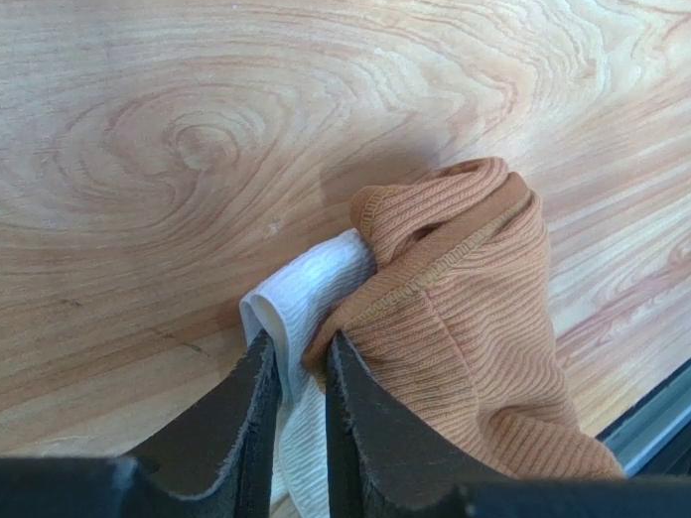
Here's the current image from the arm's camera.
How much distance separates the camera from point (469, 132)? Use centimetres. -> 19.2 cm.
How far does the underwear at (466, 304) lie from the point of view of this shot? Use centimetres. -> 14.7 cm.
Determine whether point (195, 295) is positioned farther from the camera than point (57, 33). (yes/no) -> Yes.
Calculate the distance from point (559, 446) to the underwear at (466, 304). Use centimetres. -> 4.3 cm.
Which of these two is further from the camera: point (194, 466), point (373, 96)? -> Point (373, 96).
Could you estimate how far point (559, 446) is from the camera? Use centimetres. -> 15.7 cm.
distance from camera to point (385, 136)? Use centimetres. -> 16.8 cm.
